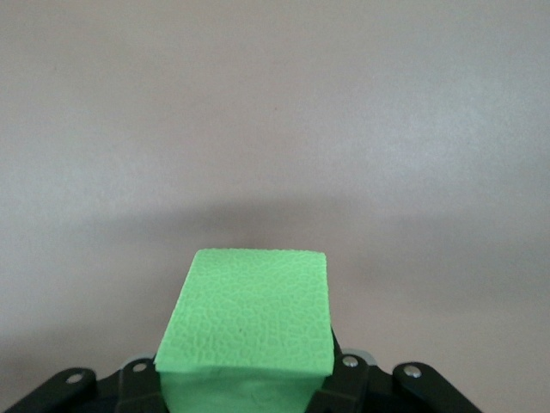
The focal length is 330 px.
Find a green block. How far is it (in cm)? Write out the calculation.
Position in the image: (247, 346)
Opposite edges: (166, 330), (330, 330)
Size in the image = 330 - 166 = 164 px
Real size: about 5.6 cm
Depth = focal length * real size / size in the image = 330 * 5.6 / 164 = 11.3 cm
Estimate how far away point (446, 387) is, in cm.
9.8
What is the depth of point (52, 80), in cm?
31.7
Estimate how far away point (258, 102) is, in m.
0.293
